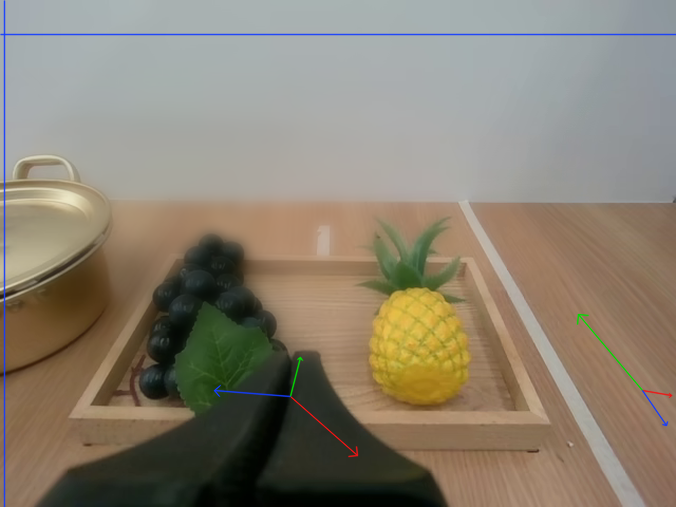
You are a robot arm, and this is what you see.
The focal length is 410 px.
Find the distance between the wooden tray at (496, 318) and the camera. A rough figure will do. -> It's roughly 11 inches from the lens.
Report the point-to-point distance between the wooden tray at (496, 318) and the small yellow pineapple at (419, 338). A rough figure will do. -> roughly 4 inches
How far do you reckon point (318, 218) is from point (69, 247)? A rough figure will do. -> About 10 inches, straight-line.
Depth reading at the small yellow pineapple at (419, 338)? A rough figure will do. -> Depth: 9 inches.
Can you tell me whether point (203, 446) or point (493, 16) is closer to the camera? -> Point (203, 446), by the look of it.
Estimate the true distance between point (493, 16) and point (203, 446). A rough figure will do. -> 17 inches or so.
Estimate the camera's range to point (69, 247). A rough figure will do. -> 11 inches from the camera.
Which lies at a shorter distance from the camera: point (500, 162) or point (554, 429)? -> That would be point (554, 429).
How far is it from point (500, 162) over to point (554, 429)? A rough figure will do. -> My estimate is 12 inches.
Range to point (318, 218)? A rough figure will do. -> It's roughly 18 inches from the lens.
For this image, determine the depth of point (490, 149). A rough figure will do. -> 18 inches from the camera.
